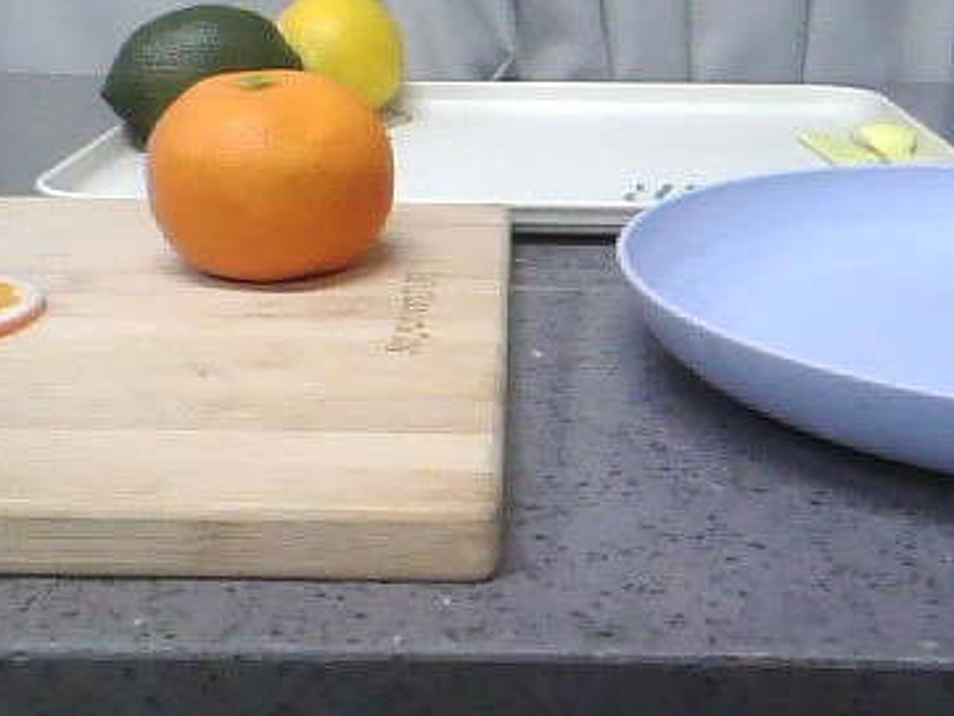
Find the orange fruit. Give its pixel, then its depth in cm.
(257, 175), 36.2 cm
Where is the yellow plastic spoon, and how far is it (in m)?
(889, 141), 0.602 m
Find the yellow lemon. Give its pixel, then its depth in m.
(339, 35), 0.639 m
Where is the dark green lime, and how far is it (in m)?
(173, 51), 0.584 m
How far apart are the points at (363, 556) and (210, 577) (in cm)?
3.1
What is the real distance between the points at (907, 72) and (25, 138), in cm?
58.1
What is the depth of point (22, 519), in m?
0.260
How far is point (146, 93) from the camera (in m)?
0.584
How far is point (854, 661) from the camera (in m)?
0.243
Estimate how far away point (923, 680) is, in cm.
24.2
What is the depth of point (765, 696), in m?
0.244
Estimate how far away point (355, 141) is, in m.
0.376
